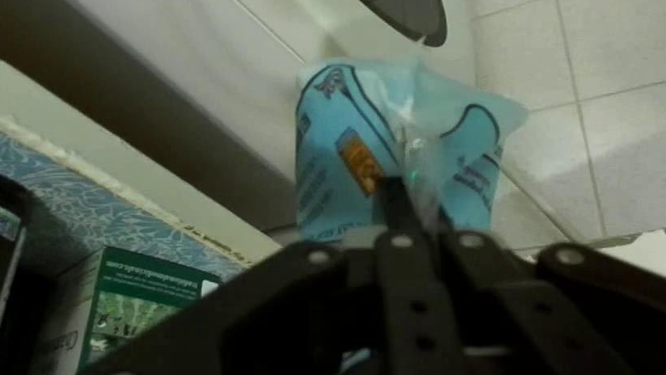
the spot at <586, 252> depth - 12.7 centimetres.
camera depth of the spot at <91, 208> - 25.0 centimetres.
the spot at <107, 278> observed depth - 28.3 centimetres.
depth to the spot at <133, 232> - 27.4 centimetres.
